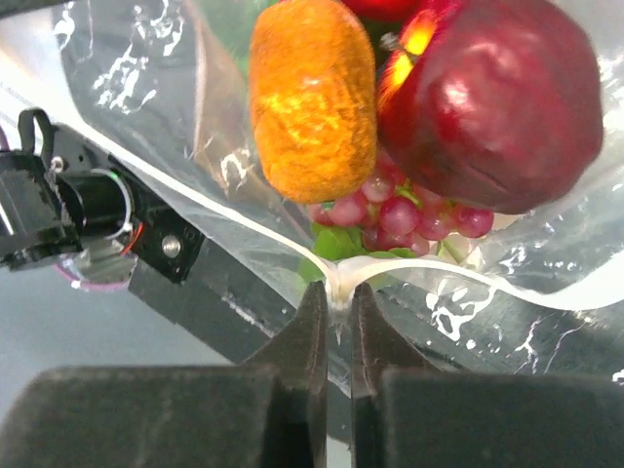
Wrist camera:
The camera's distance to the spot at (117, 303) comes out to 458 mm.
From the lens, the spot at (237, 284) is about 395 mm away.
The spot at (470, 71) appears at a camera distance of 144 mm.
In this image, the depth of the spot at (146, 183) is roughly 409 mm.
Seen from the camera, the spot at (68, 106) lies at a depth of 428 mm.
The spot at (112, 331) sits 470 mm from the camera.
